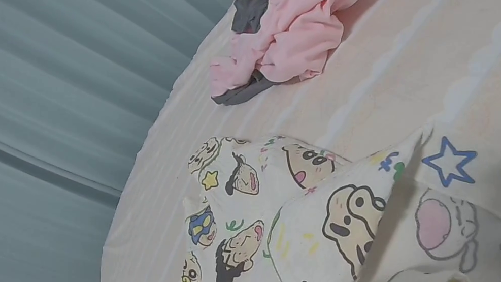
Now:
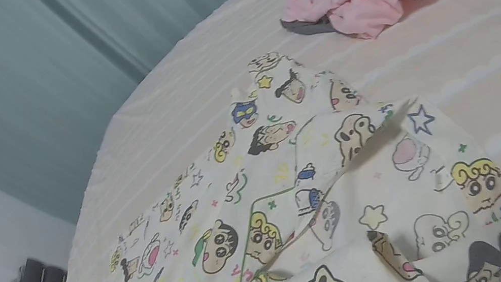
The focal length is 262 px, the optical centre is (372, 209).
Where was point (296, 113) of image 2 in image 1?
[257, 210]
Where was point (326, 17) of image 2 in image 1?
[256, 72]
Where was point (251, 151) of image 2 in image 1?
[220, 281]
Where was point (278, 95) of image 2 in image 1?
[230, 191]
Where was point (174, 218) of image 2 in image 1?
out of view
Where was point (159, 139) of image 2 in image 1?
[140, 272]
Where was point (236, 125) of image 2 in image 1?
[196, 247]
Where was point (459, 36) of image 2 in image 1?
[429, 23]
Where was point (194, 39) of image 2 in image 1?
[148, 147]
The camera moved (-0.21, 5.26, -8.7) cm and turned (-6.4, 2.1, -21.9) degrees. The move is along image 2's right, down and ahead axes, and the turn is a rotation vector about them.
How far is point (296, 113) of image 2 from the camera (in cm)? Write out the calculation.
Match in image 1: (257, 210)
Lens distortion: too large to triangulate
Depth ≈ 28.8 cm
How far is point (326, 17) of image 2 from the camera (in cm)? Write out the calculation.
Match in image 1: (256, 72)
Lens distortion: too large to triangulate
Depth ≈ 34.8 cm
